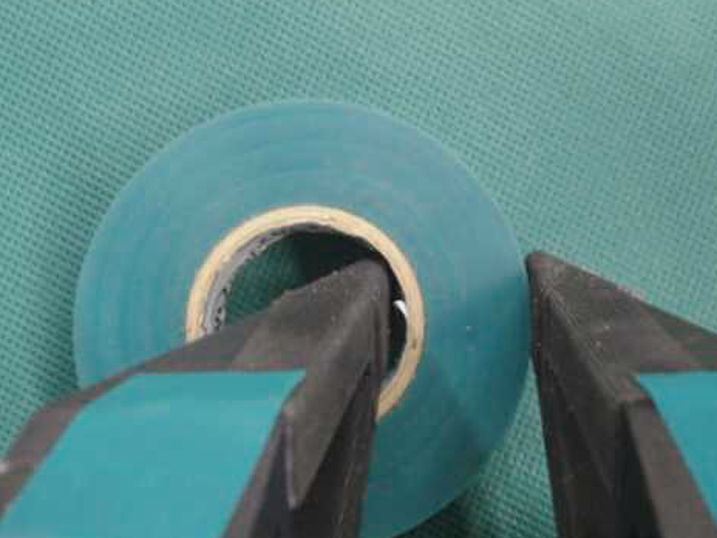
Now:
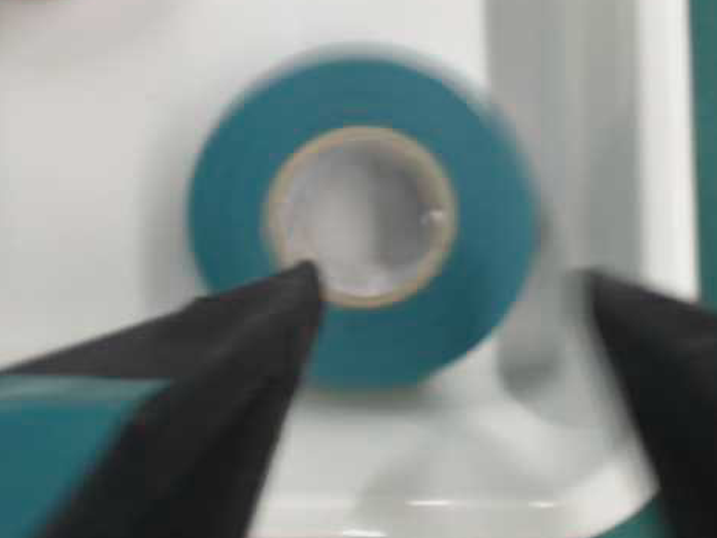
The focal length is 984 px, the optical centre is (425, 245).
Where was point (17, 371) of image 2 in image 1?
on the gripper
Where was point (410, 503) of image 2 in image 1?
out of view
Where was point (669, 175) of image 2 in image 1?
out of view
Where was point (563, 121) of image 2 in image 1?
out of view
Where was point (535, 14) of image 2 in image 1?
out of view
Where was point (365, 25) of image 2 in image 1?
out of view
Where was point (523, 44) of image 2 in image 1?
out of view
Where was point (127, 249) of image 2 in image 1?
out of view
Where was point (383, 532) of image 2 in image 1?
out of view
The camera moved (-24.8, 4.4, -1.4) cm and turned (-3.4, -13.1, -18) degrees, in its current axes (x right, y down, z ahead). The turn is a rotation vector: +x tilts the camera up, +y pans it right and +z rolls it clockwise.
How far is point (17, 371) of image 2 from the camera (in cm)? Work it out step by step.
In image 1: it moves with the camera, so can't triangulate
Depth by eye ≈ 10.9 cm
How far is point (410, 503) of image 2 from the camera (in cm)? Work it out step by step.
In image 1: out of view, so can't triangulate
Depth by eye ≈ 18.7 cm
